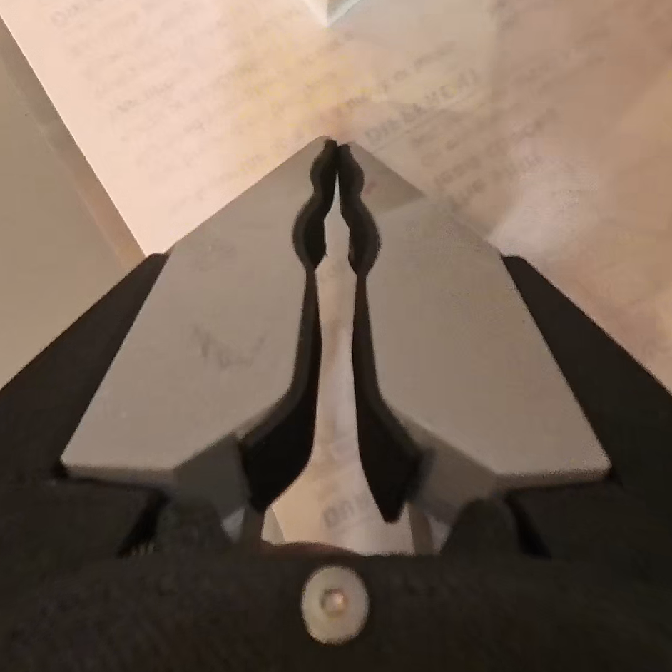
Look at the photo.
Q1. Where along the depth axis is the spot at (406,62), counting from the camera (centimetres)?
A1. 13.6 cm from the camera.

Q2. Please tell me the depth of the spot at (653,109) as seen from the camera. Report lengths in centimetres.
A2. 13.4 cm or so.

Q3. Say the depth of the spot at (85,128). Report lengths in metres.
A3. Maybe 0.143 m.

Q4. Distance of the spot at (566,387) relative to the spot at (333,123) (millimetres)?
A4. Around 94 mm, point to point.

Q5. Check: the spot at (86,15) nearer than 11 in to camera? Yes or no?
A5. Yes

